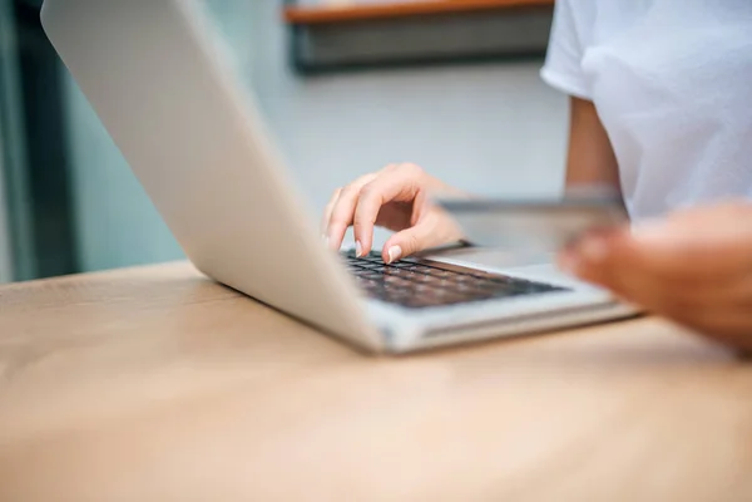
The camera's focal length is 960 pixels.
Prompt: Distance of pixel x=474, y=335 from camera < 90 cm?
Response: Yep.

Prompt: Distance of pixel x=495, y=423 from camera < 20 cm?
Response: Nope.

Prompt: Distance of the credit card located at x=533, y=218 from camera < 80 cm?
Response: Yep.

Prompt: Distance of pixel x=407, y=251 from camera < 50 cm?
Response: Nope.

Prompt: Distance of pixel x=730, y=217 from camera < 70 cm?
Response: Yep.

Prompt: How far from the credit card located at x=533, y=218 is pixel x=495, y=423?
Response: 10 cm.

